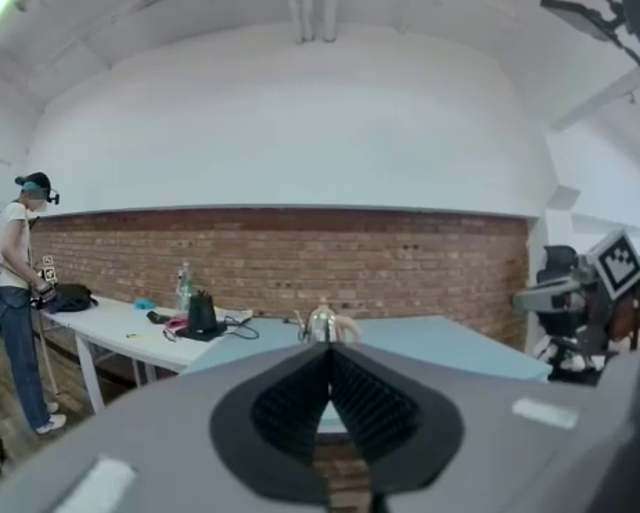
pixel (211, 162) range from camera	106.2 centimetres.
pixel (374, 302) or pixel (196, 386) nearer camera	Pixel (196, 386).
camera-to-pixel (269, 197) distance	106.9 centimetres.
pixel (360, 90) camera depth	108.0 centimetres.
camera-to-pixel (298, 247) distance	119.6 centimetres.
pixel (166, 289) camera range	117.7 centimetres.
